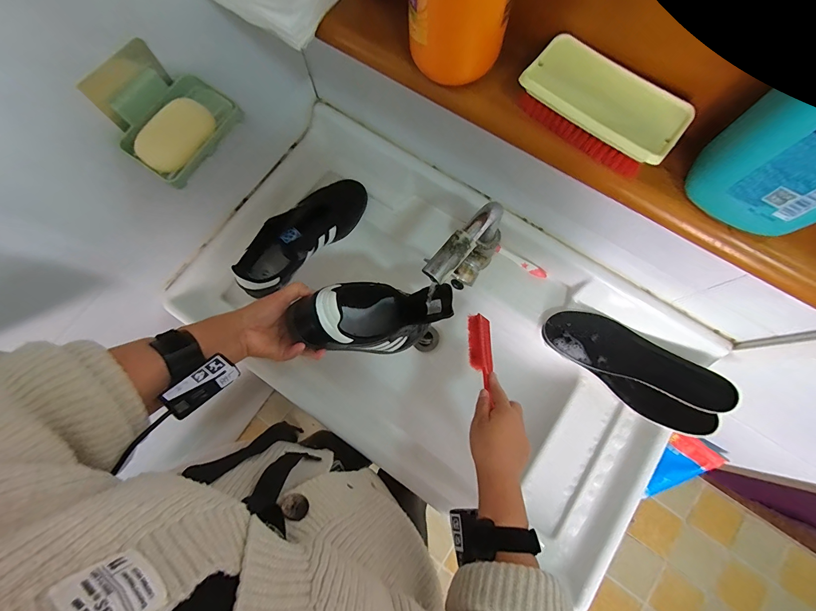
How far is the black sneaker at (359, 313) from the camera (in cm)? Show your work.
Edge pixels: (286, 310), (452, 316)
Physical span across the view ≈ 25.2 cm
Span in pixels = √((452 - 286)² + (316 - 310)²) = 166 px
Focal length ≈ 340 px
Distance = focal length · physical span / span in pixels = 340 · 25.2 / 166 = 51.6 cm
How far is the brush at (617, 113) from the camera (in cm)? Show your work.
Edge pixels: (527, 66), (672, 149)
Physical span across the view ≈ 14.6 cm
Span in pixels = √((672 - 527)² + (149 - 66)²) = 167 px
Distance = focal length · physical span / span in pixels = 340 · 14.6 / 167 = 29.7 cm
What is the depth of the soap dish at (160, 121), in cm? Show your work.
Edge pixels: (104, 61), (213, 154)
Physical span across the view ≈ 16.7 cm
Span in pixels = √((213 - 104)² + (154 - 61)²) = 143 px
Distance = focal length · physical span / span in pixels = 340 · 16.7 / 143 = 39.7 cm
